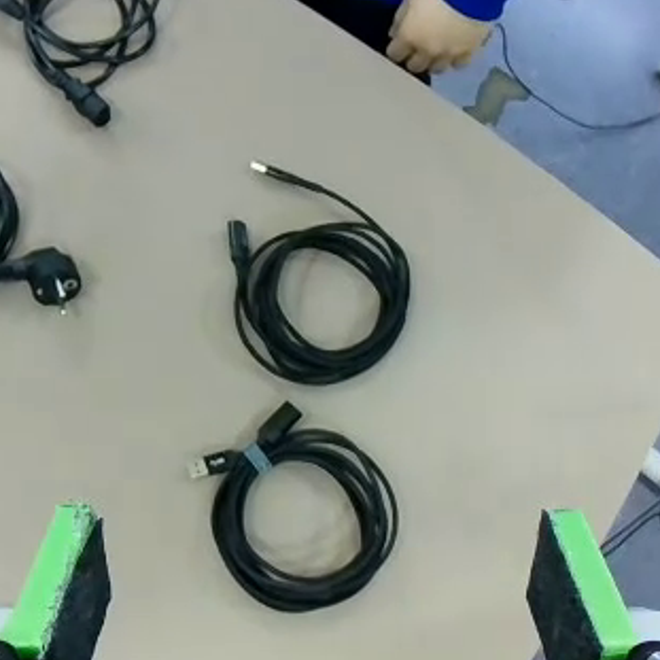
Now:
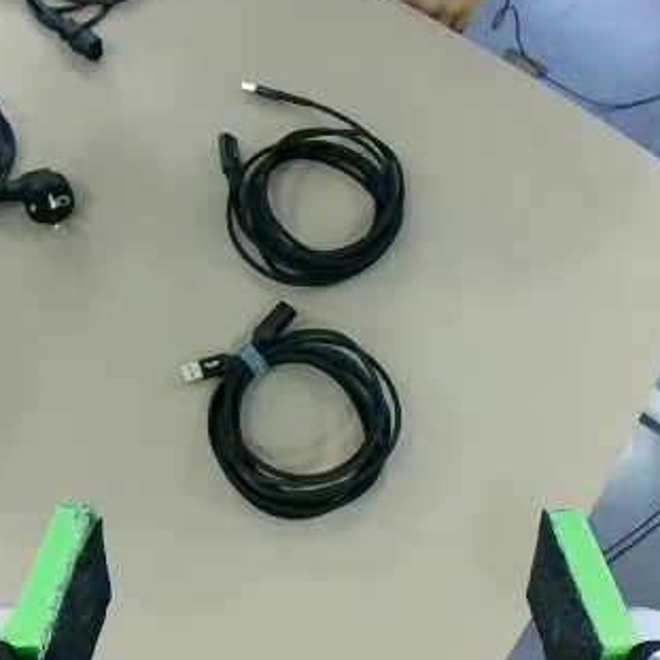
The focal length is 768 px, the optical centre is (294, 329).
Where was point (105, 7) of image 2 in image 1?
[111, 65]
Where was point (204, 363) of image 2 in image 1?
[210, 460]
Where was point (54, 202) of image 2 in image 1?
[61, 288]
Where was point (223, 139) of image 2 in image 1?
[233, 225]
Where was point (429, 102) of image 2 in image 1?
[438, 191]
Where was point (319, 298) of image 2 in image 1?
[322, 397]
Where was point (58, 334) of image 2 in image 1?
[64, 421]
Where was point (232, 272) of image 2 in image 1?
[237, 366]
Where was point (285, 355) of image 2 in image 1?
[288, 455]
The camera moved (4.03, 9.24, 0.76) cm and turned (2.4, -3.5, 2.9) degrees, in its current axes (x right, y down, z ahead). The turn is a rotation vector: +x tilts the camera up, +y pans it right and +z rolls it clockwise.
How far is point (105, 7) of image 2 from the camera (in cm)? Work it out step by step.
Same point in image 1: (111, 65)
Lens distortion: too large to triangulate
Depth by eye ≈ 62.9 cm
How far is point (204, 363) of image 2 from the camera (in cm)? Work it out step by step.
Same point in image 1: (210, 460)
Lens distortion: small
Corrected for the turn = (210, 460) rotated by (-2.4, 3.5, -2.9) degrees = (264, 496)
Disparity in y = 496 - 363 = 133 px
Pixels from centre = 496 - 329 = 167 px
Depth = (focal length × move down - pixels from centre × move ahead) / disparity = (768 × 9.24 - 167 × 0.76) / 133 = (7096.32 - 126.92) / 133 = 6969.4 / 133 = 52.4 cm
